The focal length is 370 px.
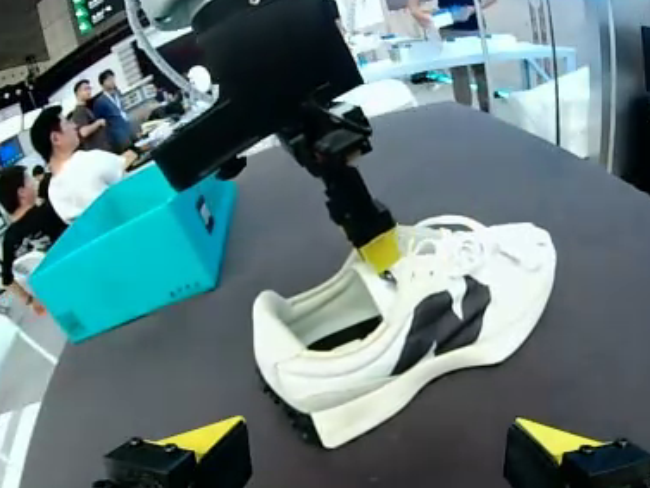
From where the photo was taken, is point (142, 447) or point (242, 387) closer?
point (142, 447)

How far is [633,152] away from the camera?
56.15 inches

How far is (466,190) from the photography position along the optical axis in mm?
523

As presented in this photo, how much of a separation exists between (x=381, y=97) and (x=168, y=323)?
4.274 feet

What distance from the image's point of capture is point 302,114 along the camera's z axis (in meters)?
0.168

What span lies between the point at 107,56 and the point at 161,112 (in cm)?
472.4

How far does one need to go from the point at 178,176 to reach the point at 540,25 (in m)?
4.034

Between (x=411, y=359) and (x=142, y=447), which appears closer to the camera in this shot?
(x=142, y=447)

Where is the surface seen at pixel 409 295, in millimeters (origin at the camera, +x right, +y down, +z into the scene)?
(56, 34, 236)

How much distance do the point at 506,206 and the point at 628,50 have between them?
1628mm

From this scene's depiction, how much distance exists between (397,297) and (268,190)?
1.835 feet

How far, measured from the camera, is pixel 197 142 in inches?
6.37

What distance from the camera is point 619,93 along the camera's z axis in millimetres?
1254

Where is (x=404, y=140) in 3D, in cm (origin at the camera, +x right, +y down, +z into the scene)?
(17.2, -23.6, 78.8)

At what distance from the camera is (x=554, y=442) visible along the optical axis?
7.0cm

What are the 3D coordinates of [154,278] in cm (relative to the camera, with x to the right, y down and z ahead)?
(-23.9, 4.1, 46.8)

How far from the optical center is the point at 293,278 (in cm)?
45.5

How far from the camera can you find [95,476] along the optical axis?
10.72 inches

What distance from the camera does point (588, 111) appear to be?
151.7 centimetres

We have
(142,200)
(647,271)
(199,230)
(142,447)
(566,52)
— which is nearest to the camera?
(142,447)

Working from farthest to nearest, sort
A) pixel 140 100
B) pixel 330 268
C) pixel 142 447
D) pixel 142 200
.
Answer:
pixel 140 100, pixel 142 200, pixel 330 268, pixel 142 447

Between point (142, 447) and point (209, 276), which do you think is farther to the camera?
point (209, 276)

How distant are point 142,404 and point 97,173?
4.259ft
